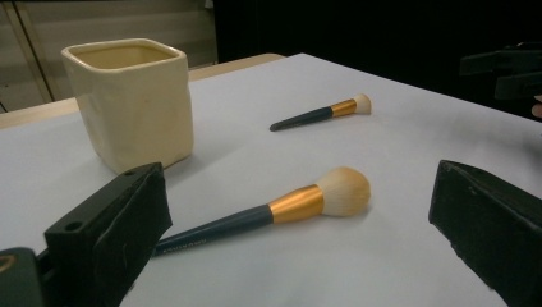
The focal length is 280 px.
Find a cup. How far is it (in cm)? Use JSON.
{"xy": [127, 73], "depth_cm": 20.7}
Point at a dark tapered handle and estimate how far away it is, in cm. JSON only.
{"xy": [255, 218], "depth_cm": 22.1}
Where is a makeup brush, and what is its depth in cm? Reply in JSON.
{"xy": [335, 197], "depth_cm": 23.2}
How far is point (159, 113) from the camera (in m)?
0.242
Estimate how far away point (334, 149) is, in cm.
34.0
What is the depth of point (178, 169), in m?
0.284
